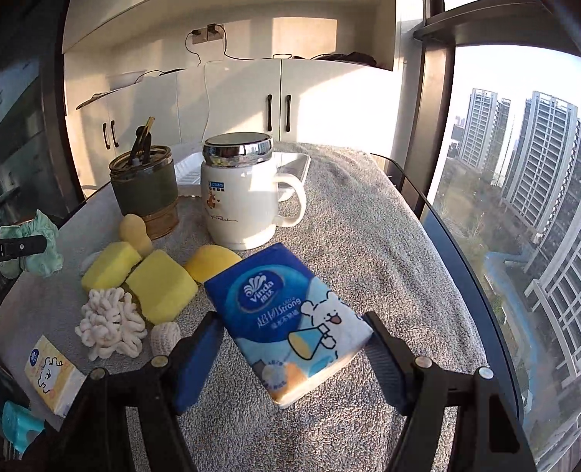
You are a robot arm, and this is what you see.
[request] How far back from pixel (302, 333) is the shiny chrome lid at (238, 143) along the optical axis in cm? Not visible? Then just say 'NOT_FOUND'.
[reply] 11.9 centimeters more distance.
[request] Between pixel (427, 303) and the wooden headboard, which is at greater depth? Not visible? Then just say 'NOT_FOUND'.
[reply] NOT_FOUND
